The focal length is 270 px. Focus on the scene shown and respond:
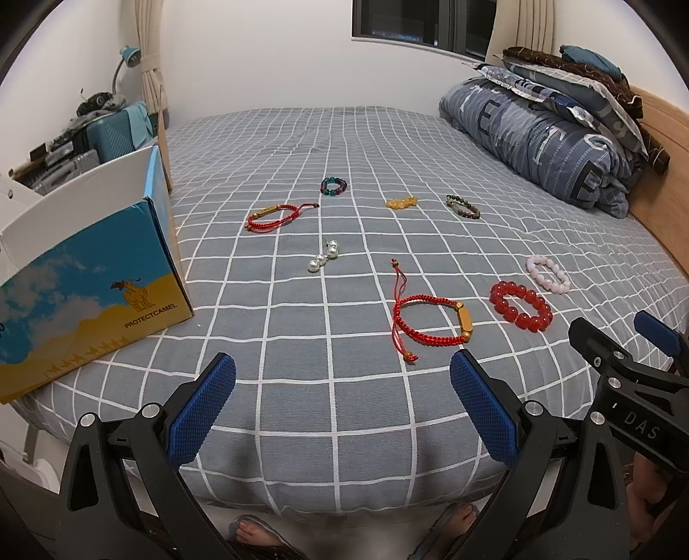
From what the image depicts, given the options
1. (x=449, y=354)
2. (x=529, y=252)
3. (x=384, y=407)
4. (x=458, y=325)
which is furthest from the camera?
(x=529, y=252)

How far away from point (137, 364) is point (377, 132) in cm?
99.4

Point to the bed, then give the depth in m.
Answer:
(301, 430), 0.145 m

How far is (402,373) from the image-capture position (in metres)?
0.17

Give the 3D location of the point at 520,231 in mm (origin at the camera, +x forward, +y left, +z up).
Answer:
(355, -289, 84)

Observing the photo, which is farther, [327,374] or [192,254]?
[192,254]

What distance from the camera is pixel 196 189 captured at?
43.1cm

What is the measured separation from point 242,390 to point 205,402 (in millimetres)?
92

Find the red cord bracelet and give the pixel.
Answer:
(430,321)

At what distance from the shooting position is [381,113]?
1015mm

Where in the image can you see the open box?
(99,275)

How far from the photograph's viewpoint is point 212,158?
64.1 centimetres

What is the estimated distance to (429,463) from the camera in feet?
0.42

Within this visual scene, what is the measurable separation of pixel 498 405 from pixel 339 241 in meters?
0.25

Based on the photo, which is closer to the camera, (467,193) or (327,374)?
(327,374)

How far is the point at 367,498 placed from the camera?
12.0 cm

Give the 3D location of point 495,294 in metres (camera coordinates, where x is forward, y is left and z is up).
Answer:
(0.233, -0.153, -0.011)

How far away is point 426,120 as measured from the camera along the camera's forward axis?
1014 millimetres

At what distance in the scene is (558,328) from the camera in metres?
0.20

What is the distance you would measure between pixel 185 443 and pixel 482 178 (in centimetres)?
71.4
